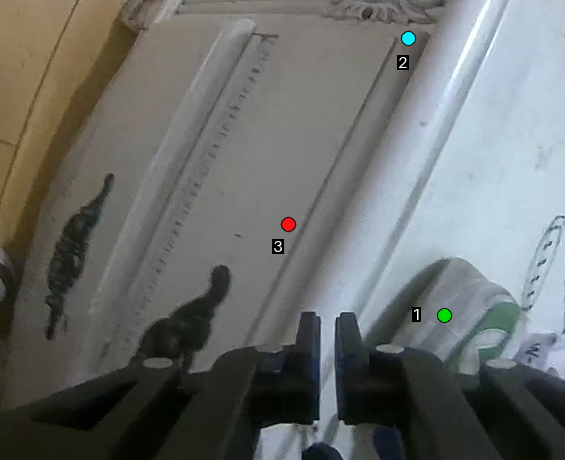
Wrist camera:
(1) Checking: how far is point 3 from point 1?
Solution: 8.7 centimetres
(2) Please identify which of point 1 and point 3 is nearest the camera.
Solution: point 1
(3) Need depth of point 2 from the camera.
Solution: 23.8 centimetres
